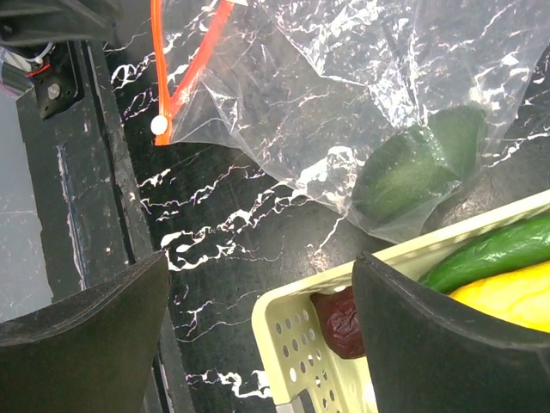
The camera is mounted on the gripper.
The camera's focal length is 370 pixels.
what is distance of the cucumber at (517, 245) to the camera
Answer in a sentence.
It's 22.7 cm away.
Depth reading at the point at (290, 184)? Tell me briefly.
32.3 cm.
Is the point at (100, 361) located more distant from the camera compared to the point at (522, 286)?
no
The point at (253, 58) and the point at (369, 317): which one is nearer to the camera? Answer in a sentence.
That would be the point at (369, 317).
